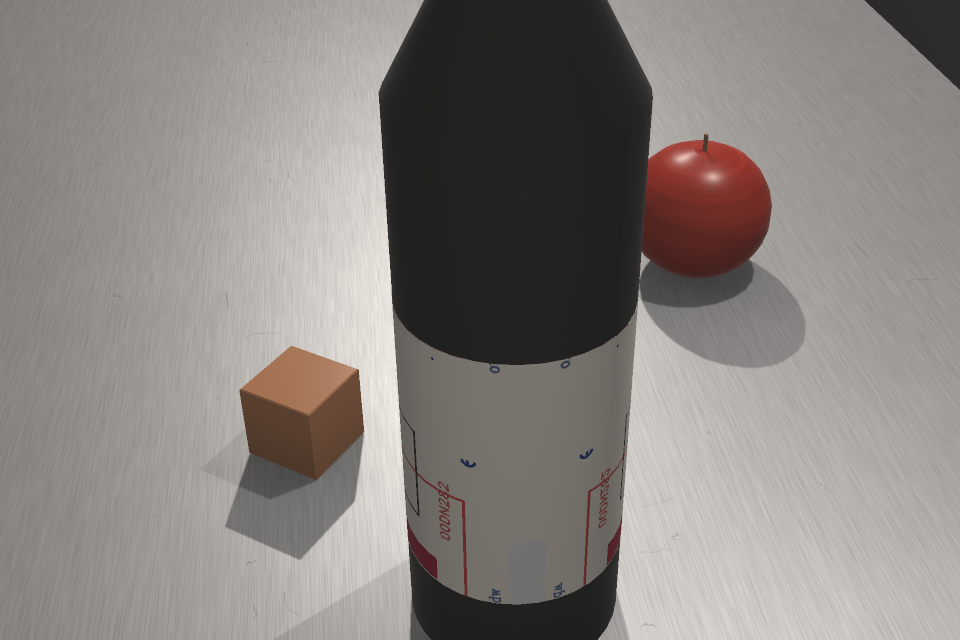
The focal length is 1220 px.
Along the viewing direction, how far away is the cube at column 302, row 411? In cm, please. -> 56.3
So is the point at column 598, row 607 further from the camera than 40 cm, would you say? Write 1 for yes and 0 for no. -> 1
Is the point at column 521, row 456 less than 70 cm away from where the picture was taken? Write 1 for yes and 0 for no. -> 1
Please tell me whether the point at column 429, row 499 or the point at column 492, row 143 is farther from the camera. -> point at column 429, row 499
